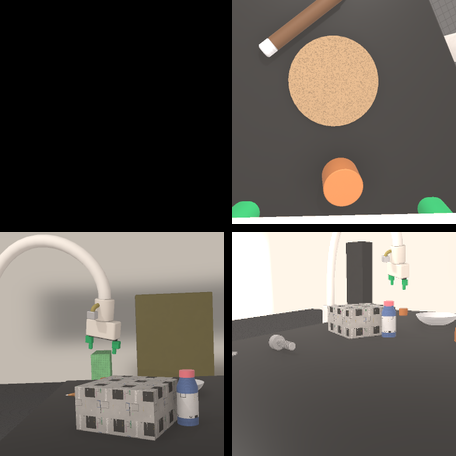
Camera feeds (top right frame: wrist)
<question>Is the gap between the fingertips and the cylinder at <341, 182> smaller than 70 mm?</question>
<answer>nope</answer>
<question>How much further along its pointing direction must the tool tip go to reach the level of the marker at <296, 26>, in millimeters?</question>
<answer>91 mm</answer>
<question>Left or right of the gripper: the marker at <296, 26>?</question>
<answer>left</answer>
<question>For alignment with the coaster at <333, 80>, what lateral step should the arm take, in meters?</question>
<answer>0.014 m left</answer>
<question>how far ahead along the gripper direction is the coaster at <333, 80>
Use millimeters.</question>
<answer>113 mm</answer>
